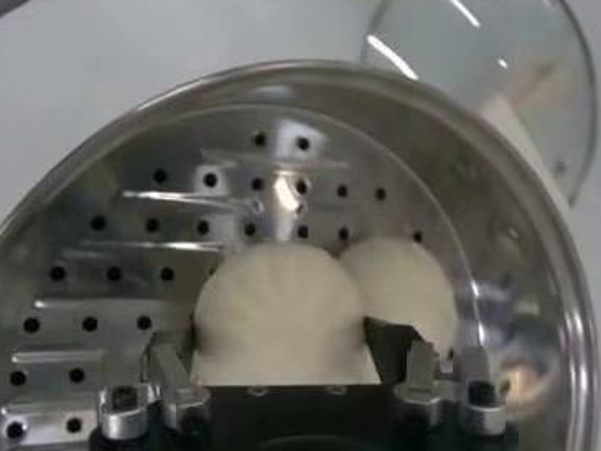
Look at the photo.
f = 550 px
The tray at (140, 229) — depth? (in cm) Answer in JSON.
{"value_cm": 24.7}

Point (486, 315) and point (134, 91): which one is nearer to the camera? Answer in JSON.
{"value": "point (486, 315)"}

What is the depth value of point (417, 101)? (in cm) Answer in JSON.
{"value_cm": 23.0}

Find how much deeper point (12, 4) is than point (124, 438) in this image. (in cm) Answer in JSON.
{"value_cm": 68.5}

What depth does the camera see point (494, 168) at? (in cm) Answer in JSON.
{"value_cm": 26.1}

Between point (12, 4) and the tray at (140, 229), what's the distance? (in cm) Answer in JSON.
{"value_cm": 78.6}

